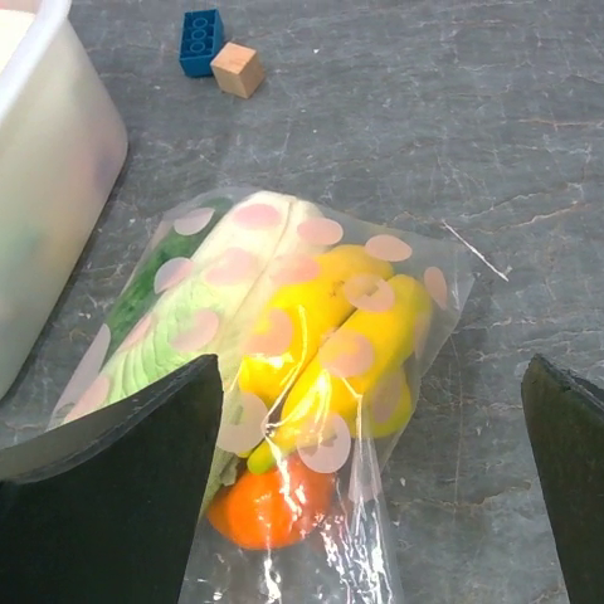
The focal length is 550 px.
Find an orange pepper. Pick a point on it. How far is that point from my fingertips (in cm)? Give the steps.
Where the fingertips would meet: at (371, 365), depth ≈ 15.0 cm
Orange pepper: at (267, 510), depth ≈ 23.8 cm
Forward = object depth − fingertip depth = 23.8 − 15.0 = 8.8 cm
Right of the fingertips ≈ -4.7 cm
Down from the fingertips ≈ 7.4 cm
Distance = √(forward² + right² + down²) = √(8.8² + (-4.7)² + 7.4²) = 12.4 cm
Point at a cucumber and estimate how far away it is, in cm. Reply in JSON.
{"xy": [178, 246], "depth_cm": 31.3}
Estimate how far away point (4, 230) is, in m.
0.32
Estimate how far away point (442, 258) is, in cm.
39.6
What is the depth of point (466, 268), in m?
0.39
